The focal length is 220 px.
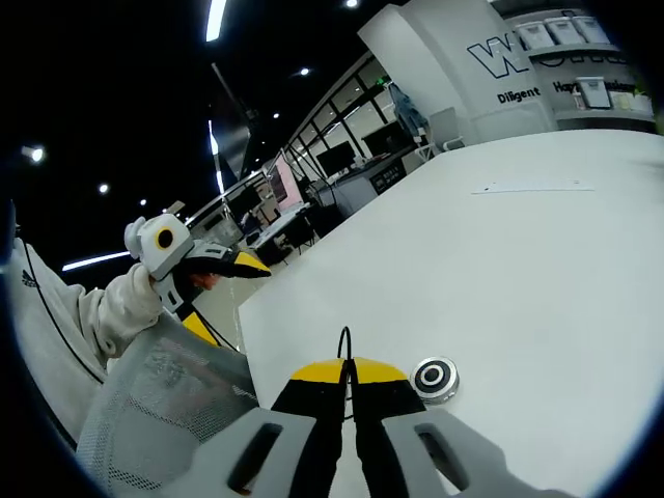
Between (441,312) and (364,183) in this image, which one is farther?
(364,183)

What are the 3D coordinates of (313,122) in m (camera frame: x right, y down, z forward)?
(-0.650, -3.080, 4.442)

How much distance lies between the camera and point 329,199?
279.1cm

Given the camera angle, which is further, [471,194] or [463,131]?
[463,131]

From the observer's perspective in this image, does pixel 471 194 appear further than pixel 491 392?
Yes

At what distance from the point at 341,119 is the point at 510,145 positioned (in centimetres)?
412.6

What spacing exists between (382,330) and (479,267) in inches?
5.95

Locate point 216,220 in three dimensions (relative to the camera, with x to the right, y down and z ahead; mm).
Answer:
(-3153, -867, 4844)

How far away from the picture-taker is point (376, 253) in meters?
0.444

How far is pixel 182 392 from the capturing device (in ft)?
0.596

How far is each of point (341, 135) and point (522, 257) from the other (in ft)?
15.539

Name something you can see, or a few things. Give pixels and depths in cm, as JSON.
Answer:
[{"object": "wheel", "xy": [435, 378], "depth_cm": 14.7}]

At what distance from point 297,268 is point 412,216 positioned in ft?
1.164

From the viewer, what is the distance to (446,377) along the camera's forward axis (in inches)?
5.60

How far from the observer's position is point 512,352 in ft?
0.440

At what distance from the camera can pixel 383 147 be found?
9.810ft

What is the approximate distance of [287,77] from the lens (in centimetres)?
275.8

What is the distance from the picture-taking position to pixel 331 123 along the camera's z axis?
413.9cm
